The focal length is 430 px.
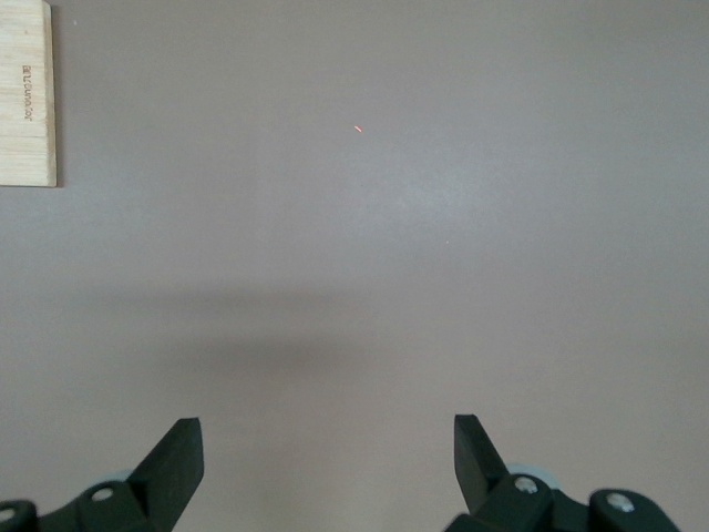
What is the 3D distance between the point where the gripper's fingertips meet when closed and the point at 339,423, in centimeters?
47.8

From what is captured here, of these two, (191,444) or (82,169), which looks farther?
(82,169)

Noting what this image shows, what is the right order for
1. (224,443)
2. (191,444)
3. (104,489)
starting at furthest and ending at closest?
1. (224,443)
2. (191,444)
3. (104,489)

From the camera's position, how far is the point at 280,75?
0.57 meters

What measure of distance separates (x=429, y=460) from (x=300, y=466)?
0.19 m

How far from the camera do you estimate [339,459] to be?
0.62 meters

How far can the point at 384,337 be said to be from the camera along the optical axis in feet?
1.97

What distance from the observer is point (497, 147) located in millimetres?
573

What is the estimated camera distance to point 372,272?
0.59 m

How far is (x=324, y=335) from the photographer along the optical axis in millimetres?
600

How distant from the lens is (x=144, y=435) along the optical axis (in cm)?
61.7

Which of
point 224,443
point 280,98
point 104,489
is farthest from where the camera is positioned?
point 224,443

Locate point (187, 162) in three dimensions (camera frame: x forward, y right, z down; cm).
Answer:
(58.0, -23.0, -14.3)

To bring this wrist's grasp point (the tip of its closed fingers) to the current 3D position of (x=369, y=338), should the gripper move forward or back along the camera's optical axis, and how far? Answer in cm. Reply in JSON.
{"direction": "forward", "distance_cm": 43.6}

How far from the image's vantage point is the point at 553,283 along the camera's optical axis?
590 millimetres

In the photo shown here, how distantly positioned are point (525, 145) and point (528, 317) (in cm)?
23.4

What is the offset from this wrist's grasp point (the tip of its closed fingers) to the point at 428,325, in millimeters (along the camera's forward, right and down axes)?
(433, 109, 20)

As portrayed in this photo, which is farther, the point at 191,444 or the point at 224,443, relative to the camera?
the point at 224,443

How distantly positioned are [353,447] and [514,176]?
440mm

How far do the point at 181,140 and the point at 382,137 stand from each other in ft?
0.89

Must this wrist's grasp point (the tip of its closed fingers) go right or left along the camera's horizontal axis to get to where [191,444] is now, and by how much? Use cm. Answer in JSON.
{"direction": "left", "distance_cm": 4.4}

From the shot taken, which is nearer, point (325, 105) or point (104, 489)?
point (104, 489)

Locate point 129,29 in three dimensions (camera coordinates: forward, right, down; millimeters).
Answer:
(564, -303, -317)

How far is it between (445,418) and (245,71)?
0.55 meters

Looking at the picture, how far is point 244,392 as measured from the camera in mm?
610

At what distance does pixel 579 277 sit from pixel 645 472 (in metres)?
0.30

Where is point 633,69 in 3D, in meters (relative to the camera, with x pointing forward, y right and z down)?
(0.562, 0.365, -0.263)
